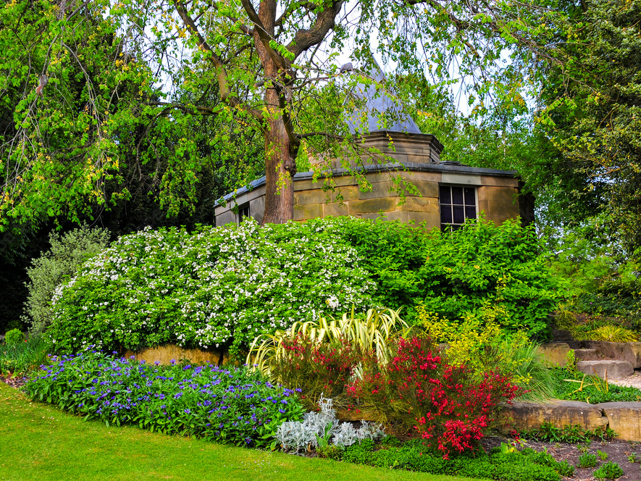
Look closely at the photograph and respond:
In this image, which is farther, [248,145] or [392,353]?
[248,145]

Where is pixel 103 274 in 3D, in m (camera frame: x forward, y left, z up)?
(7.31, 3.11, -0.48)

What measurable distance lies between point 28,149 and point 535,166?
11.1 metres

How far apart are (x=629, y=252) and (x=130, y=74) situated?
8.55 m

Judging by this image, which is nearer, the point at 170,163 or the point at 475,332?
the point at 475,332

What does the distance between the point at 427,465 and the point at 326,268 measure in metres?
3.35

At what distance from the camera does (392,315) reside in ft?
21.7

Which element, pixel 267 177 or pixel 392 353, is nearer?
pixel 392 353

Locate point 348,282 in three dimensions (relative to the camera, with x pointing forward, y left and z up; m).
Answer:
(7.04, -0.38, -0.58)

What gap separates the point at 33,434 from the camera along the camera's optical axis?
4.84m

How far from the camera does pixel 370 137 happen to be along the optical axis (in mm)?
12479

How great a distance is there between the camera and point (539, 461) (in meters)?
4.39

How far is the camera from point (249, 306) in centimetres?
672

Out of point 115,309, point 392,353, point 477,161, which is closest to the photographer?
point 392,353

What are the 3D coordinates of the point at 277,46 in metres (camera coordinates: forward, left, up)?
(7.75, 0.65, 2.95)

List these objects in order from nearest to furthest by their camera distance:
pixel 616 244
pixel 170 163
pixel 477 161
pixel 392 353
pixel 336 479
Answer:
1. pixel 336 479
2. pixel 392 353
3. pixel 616 244
4. pixel 170 163
5. pixel 477 161

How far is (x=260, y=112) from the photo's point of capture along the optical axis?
9.74m

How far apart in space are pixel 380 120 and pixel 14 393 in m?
7.02

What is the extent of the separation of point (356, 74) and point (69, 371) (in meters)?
6.49

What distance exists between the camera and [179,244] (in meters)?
7.95

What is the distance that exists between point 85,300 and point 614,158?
815 cm

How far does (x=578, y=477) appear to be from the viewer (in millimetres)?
4193

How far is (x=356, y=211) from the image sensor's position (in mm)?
10807
